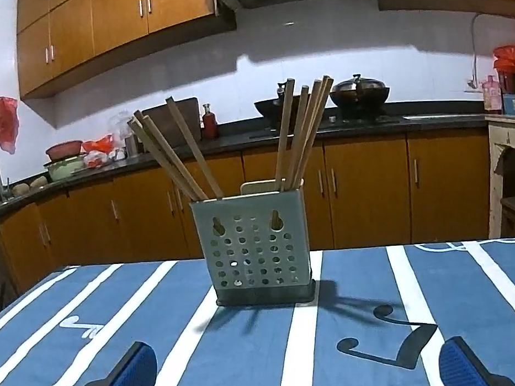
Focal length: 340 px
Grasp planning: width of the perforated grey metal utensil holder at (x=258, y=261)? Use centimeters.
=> 13.0 cm.
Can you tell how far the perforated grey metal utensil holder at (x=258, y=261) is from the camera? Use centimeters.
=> 40.7 cm.
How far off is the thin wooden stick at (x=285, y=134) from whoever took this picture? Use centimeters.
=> 32.3 cm.
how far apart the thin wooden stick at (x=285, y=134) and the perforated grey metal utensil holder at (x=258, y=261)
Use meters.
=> 0.157 m.
